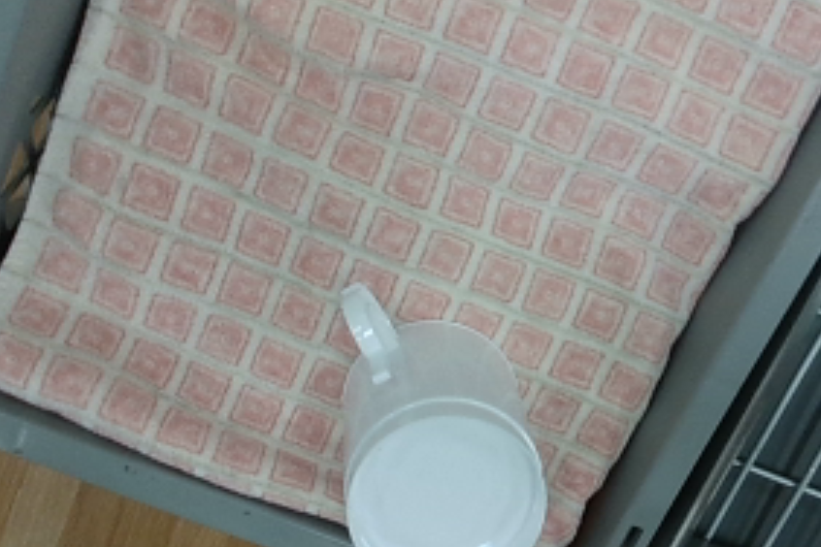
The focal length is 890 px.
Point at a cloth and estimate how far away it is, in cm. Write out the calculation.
Location: (525, 146)
Edge pixels: (79, 43), (705, 282)
Apparent size = √((705 − 79)² + (282 − 43)²) = 670 px
Actual size ≈ 25.3 cm
Distance = focal length × actual size / apparent size = 890 × 25.3 / 670 = 33.6 cm
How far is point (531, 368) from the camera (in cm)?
36.2
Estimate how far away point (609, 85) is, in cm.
33.2
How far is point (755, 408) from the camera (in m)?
0.346
